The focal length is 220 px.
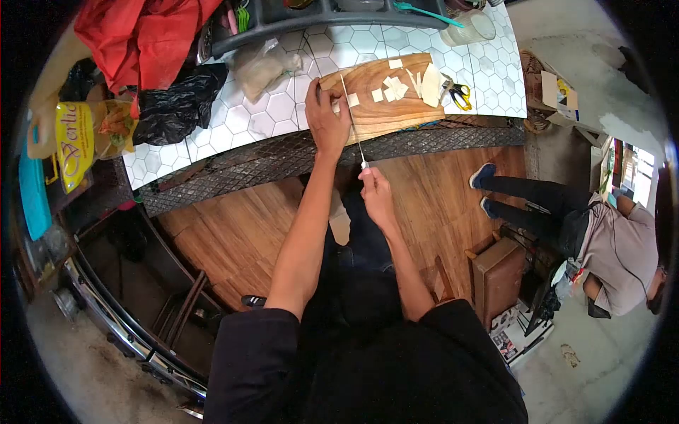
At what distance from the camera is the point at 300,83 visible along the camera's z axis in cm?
39.2

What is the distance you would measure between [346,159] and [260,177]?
7.99 inches

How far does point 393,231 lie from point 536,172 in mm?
1894

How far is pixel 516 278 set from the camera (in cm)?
137.6

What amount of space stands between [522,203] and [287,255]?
6.832ft

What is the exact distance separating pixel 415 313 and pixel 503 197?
1.683 m

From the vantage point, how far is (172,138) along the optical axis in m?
0.362

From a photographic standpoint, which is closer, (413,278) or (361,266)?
(413,278)

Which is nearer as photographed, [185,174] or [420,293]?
[420,293]

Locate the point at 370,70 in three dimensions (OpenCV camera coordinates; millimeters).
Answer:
(61, -302, 375)

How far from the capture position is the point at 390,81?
38.9 centimetres

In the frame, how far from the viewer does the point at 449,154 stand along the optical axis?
1.285 meters

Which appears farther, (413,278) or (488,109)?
(488,109)

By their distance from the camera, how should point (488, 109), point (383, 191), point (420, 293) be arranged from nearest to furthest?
point (420, 293)
point (383, 191)
point (488, 109)

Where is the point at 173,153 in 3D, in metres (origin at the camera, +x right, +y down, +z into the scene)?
(-0.417, -0.154, 0.402)

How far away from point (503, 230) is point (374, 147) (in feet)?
5.863

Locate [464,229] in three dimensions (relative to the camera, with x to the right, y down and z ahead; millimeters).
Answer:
(991, 111, 1539)

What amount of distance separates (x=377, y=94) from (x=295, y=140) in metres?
0.206

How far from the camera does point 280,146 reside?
45.5 cm

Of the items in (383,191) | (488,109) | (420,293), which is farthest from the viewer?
(488,109)

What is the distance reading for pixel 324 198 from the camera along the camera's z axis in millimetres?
368

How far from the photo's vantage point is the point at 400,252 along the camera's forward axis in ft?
1.251

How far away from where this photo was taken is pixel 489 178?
1.379 m
